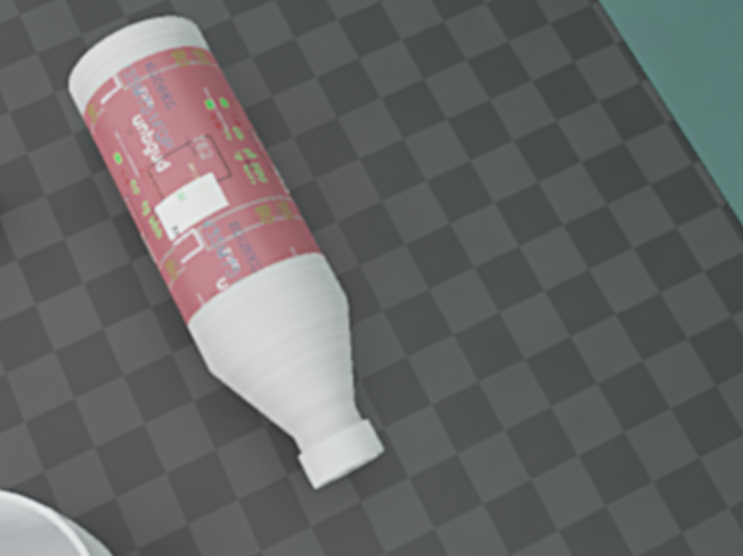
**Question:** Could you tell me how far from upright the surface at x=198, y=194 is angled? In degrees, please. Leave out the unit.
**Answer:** 80

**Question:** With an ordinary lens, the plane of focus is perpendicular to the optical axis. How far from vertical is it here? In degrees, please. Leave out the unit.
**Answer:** 74

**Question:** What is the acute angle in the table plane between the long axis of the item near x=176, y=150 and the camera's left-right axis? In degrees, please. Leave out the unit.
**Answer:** 61

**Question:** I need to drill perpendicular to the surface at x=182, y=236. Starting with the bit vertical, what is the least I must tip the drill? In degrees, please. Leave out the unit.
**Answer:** 36

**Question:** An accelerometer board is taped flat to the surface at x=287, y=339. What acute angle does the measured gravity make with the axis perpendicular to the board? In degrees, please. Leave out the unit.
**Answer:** 25

